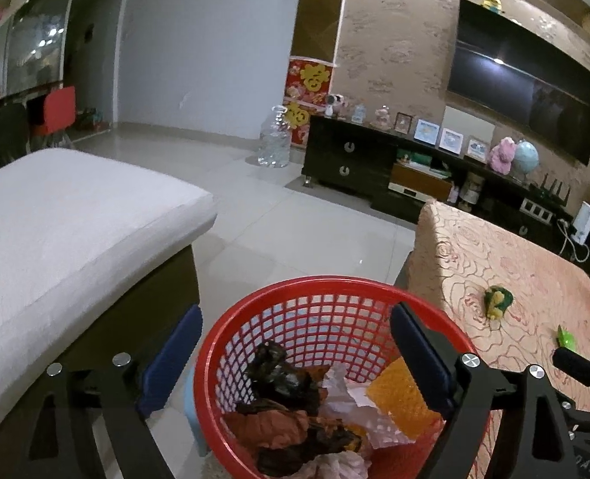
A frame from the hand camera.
> Depth estimate for pixel (264, 184), please.
(a) 55.8 cm
(b) 156.0 cm
(c) 110.8 cm
(d) 78.6 cm
b
> How far would I have to move to get from pixel (171, 146) to pixel (427, 437) in a straight line?
(a) 140.7 cm
(b) 48.9 cm
(c) 238.7 cm
(d) 83.0 cm
c
> Please tell me the depth of pixel (217, 261) as seen from the camera.
(a) 62.7 cm
(b) 93.6 cm
b
